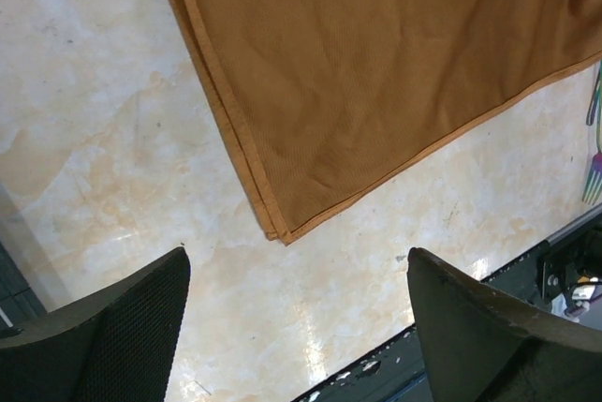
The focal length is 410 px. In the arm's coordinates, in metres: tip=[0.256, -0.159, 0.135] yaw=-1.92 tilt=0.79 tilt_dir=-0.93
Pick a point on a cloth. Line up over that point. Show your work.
Cloth: pixel (354, 69)
Spot straight below the gripper: (203, 197)
Gap right in the picture ≈ 0.109 m
Gap up in the picture ≈ 0.080 m
Picture right, in the arm's axes = (cos(yaw), sin(yaw)) = (cos(-1.92), sin(-1.92)) = (-0.342, -0.940)
Picture up, in the arm's axes = (-sin(yaw), cos(yaw)) = (0.940, -0.342)
Move = gap right × picture right + gap up × picture up = 0.109 × (-0.342, -0.940) + 0.080 × (0.940, -0.342) = (0.038, -0.130) m
Goal = tip + move = (0.256, -0.159) + (0.038, -0.130) = (0.294, -0.289) m
Distance to move = √(0.038² + (-0.130)²) = 0.135 m
Lined up before the move (within 0.02 m)? 0.135 ≥ 0.02, so no
